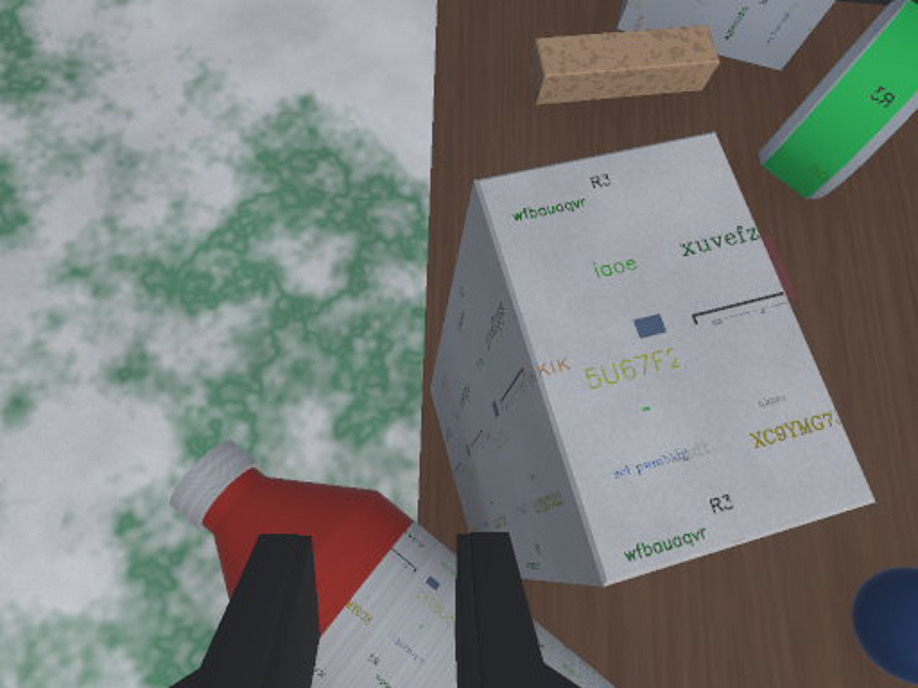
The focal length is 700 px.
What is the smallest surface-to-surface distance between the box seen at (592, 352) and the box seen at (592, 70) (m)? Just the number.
0.133

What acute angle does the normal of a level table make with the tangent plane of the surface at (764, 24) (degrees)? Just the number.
0

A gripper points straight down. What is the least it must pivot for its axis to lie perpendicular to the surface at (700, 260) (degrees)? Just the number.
0

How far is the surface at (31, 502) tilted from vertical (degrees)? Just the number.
90

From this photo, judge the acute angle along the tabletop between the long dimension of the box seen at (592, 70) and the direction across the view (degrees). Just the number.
10

